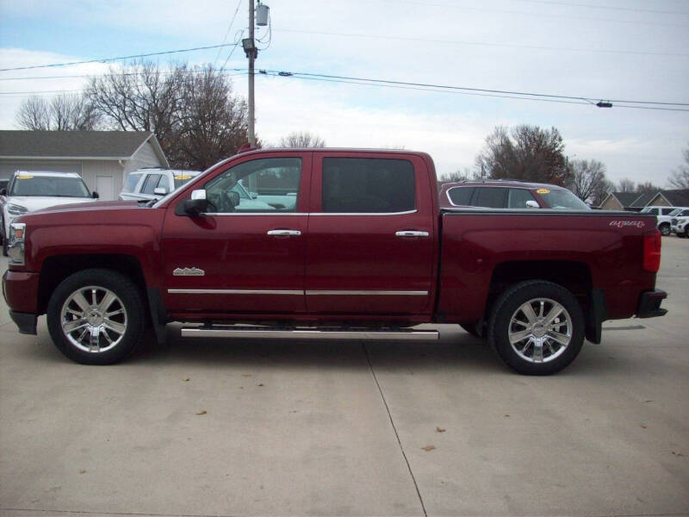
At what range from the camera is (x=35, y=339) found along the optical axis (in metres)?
6.66

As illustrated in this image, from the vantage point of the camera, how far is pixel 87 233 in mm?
5508

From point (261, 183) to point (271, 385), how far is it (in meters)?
1.80

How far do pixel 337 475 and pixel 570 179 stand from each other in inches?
2906

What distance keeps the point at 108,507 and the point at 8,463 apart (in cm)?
88

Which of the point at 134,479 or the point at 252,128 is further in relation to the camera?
the point at 252,128

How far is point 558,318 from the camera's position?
5684mm

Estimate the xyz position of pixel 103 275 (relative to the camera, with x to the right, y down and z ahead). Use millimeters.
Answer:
(-2123, 148, 5559)

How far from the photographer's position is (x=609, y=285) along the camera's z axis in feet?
18.5

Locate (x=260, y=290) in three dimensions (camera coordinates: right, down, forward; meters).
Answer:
(-0.74, 0.28, 5.54)

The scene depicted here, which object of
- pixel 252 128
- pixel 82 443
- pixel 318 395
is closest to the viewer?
pixel 82 443

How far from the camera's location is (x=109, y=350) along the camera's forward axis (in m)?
5.61

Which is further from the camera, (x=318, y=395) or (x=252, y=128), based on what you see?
(x=252, y=128)

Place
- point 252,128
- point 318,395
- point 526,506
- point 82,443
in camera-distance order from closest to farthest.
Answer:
point 526,506 → point 82,443 → point 318,395 → point 252,128

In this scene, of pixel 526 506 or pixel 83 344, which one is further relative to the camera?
pixel 83 344

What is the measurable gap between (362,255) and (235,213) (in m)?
1.18

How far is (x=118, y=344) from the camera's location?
561 centimetres

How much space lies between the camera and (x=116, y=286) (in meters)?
5.54

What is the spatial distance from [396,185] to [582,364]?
8.62 feet

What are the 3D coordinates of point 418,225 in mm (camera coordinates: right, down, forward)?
(646, -291, 5527)

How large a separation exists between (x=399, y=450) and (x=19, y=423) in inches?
103

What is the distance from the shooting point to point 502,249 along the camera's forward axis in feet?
18.1

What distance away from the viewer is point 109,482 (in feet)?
11.6
